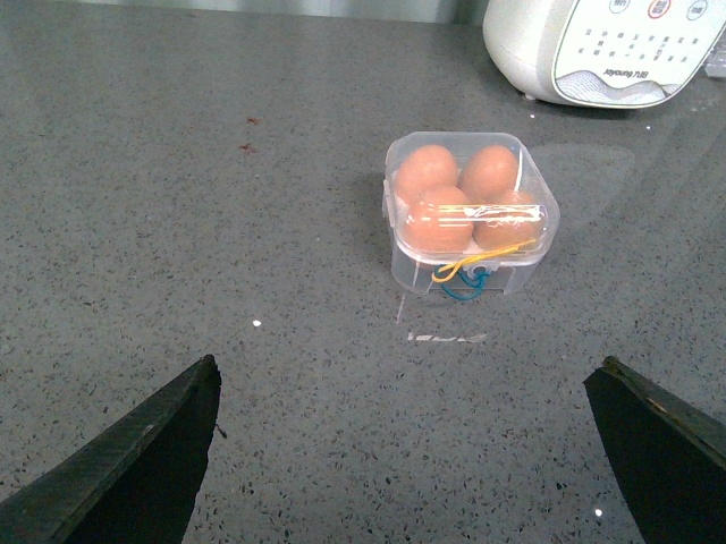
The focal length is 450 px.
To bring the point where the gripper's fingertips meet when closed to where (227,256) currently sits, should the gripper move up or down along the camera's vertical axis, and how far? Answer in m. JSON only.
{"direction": "up", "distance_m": 0.036}

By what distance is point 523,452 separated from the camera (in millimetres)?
220

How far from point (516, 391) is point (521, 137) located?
11.27 inches

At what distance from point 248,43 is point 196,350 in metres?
0.440

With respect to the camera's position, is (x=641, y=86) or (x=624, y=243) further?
(x=641, y=86)

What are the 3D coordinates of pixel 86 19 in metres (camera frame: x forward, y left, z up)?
(0.546, 0.336, 0.315)

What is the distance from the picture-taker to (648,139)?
1.511 ft

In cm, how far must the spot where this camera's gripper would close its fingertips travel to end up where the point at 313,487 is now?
12.6

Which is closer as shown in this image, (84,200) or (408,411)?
(408,411)

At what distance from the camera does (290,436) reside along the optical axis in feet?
0.706

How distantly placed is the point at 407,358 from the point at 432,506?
77 mm

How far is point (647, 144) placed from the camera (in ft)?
1.485

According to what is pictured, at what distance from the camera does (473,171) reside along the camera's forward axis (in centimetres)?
29.4

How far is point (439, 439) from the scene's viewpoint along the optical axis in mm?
221

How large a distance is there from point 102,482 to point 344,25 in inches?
25.92

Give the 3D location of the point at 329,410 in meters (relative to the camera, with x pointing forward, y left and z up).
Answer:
(0.226, 0.016, -0.066)

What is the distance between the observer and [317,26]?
1.962 ft

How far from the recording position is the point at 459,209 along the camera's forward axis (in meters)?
0.257

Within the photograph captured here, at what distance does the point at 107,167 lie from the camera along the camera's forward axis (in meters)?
0.348

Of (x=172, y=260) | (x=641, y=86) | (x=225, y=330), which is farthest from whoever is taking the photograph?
(x=641, y=86)

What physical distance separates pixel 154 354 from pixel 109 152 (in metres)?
0.209

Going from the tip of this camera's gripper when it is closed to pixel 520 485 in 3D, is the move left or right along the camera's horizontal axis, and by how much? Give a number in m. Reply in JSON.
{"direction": "right", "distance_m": 0.065}

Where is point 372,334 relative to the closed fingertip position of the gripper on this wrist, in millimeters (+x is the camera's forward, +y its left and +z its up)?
(159, 3, -11)

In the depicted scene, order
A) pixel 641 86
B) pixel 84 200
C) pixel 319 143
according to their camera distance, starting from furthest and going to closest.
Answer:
pixel 641 86 → pixel 319 143 → pixel 84 200

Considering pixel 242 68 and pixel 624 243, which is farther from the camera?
pixel 242 68

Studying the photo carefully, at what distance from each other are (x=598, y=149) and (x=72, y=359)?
1.518 feet

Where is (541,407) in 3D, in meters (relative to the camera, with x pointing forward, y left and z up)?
(0.238, -0.095, -0.068)
